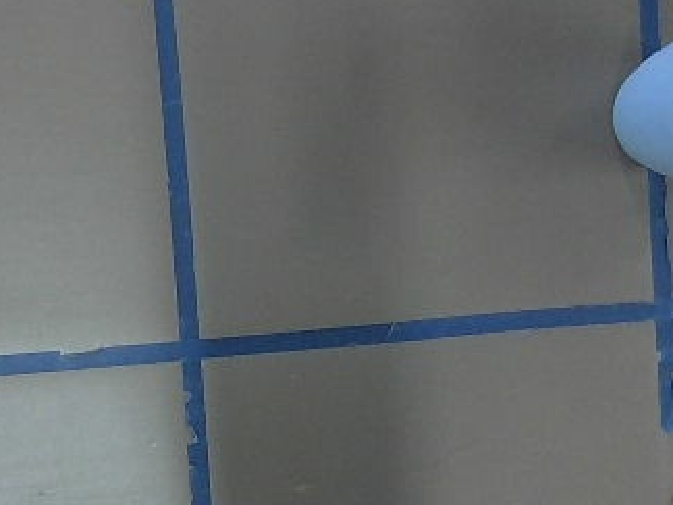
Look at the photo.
<question>Give the depth of the surface at <325, 63> relative to the camera. Measure in centimetres. Return JSON.</question>
<answer>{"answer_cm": 47.6}</answer>
<question>Give me the direct distance from the surface at <65, 460> to the surface at <208, 489>. Measure in centimetres. Return JSON.</question>
<answer>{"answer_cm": 7.3}</answer>
<question>Give me the range from the camera to the surface at <657, 38>. Measure in centimetres. Return JSON.</question>
<answer>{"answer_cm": 50.2}</answer>
<question>Find the depth of the surface at <154, 223>. Measure in centimetres. Return JSON.</question>
<answer>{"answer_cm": 46.7}</answer>
<question>The surface at <470, 77>: less than 30 centimetres from camera? Return JSON.</question>
<answer>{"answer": false}</answer>
<question>So how far away from us is the surface at <208, 489> in this picture? Measure in centimetres. Return JSON.</question>
<answer>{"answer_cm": 47.8}</answer>
